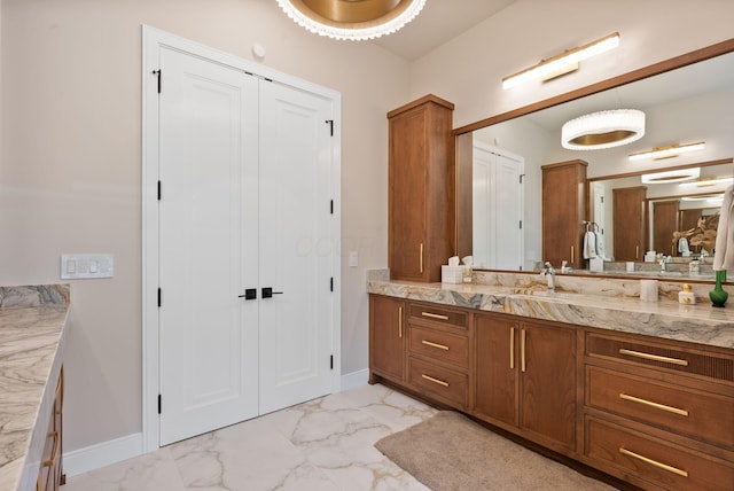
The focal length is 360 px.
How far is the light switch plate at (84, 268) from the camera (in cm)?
193.8
